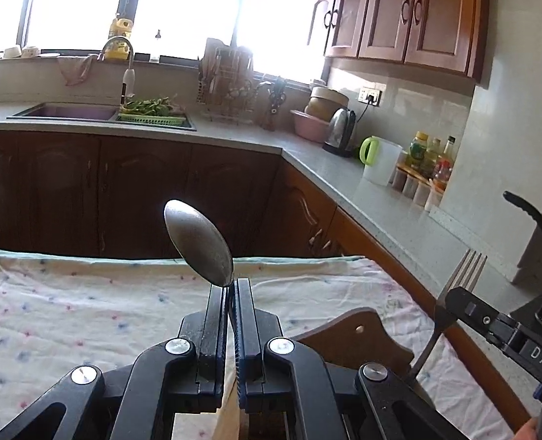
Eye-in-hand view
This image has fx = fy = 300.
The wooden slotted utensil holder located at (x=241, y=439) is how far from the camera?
around 13.5 cm
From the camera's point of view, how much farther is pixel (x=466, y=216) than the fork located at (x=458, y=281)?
around 58.2 cm
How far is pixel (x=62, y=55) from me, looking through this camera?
around 113.7 cm
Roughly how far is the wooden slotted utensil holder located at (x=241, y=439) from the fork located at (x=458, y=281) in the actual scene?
around 17.8 cm
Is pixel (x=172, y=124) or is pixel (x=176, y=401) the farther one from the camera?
pixel (x=172, y=124)
